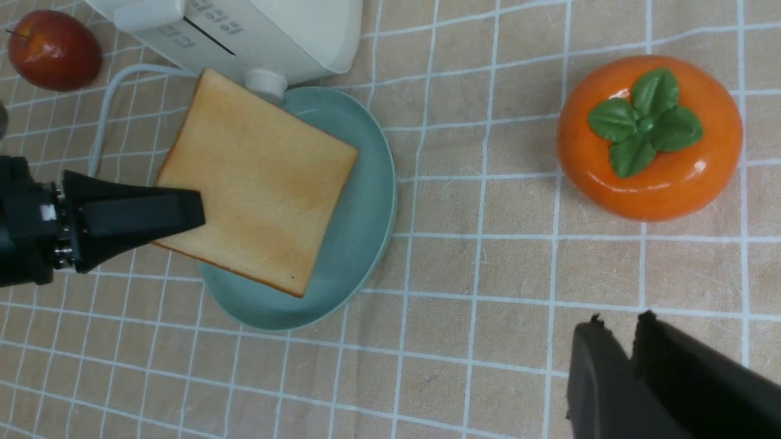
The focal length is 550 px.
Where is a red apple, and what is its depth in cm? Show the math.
Location: (55, 48)
Opposite edges: (23, 77), (86, 27)
Span in pixels = √((86 - 23)² + (77 - 27)²) = 80 px
Physical span ≈ 8.2 cm
Distance = focal length × physical span / span in pixels = 550 × 8.2 / 80 = 56.4 cm
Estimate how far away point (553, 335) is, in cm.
32.8
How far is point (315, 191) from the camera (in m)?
0.376
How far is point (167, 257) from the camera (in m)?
0.505
